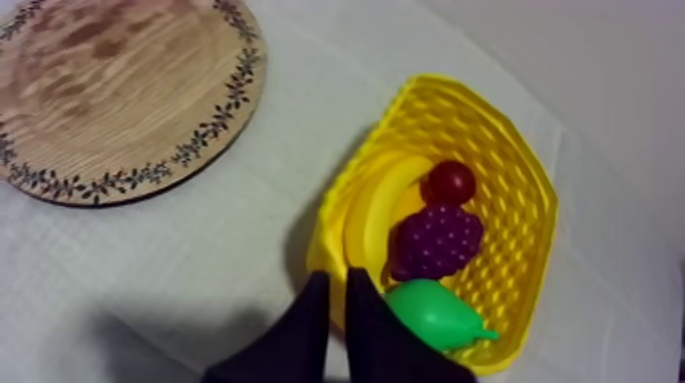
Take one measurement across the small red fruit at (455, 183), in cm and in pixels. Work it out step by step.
True size: about 4.8 cm
Edges: (427, 175), (476, 189)
Size in the image = sqrt((476 - 427)^2 + (189 - 175)^2) = 51 px
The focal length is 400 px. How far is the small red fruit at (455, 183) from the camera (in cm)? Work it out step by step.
Depth = focal length * true size / size in the image = 400 * 4.8 / 51 = 37.6 cm
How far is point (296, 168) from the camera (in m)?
0.347
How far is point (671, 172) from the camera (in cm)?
53.3
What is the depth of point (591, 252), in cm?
47.5
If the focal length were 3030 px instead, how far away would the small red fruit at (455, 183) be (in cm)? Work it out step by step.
Depth = focal length * true size / size in the image = 3030 * 4.8 / 51 = 285.2 cm
